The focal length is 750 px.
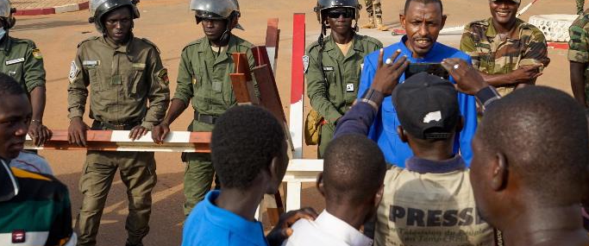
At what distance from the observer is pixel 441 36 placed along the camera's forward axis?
45.9 ft

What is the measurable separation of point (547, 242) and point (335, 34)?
4.09 metres

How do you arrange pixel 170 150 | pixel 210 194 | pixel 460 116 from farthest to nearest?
1. pixel 170 150
2. pixel 460 116
3. pixel 210 194

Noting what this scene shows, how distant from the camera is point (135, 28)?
16.1 m

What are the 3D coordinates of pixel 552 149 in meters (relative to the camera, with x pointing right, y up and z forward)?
(0.64, -0.07, 1.85)

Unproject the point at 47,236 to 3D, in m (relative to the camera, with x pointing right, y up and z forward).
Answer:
(-0.83, -0.38, 2.59)

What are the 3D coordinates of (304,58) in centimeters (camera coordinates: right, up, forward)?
(8, 47, 545)

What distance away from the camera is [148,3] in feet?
69.3

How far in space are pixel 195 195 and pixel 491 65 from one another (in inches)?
91.6

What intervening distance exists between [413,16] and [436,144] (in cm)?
166

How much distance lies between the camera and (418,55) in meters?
4.43

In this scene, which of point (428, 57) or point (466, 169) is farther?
point (428, 57)

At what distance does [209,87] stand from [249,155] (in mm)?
3087

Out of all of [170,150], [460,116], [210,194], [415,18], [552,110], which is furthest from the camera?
[170,150]

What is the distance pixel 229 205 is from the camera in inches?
94.9

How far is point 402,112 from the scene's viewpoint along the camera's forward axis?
9.68ft

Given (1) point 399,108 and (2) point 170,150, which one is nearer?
(1) point 399,108

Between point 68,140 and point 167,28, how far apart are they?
11.6m

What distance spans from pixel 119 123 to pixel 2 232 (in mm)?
2892

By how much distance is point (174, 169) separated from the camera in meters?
7.47

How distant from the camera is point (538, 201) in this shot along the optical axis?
1.88m

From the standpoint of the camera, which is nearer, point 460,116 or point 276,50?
point 460,116

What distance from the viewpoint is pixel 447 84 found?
3038mm
